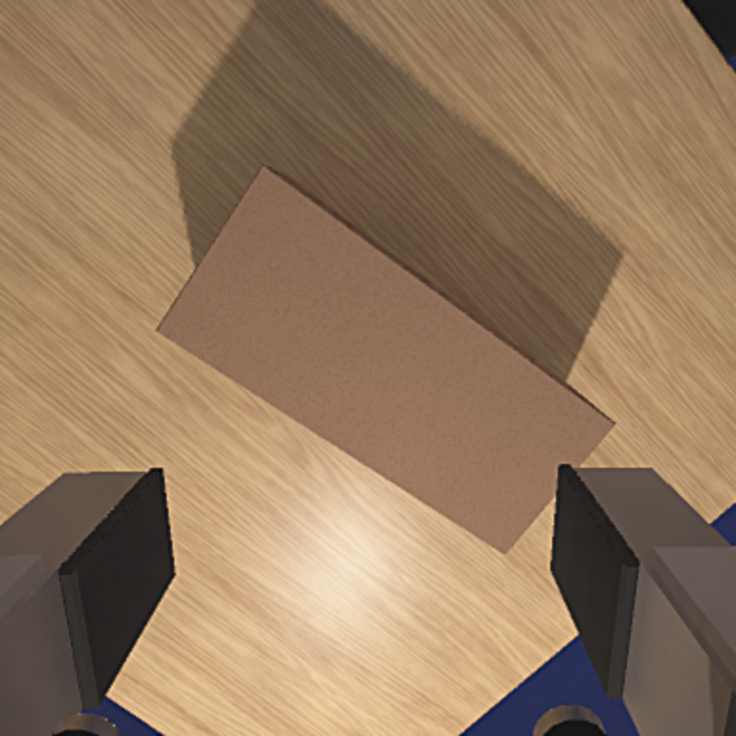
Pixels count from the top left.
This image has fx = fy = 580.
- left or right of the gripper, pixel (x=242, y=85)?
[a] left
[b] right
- a
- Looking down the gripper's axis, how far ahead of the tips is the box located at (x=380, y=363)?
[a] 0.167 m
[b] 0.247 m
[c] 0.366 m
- a
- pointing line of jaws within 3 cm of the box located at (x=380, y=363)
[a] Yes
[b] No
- a
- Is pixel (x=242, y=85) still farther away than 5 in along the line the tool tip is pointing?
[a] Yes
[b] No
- a
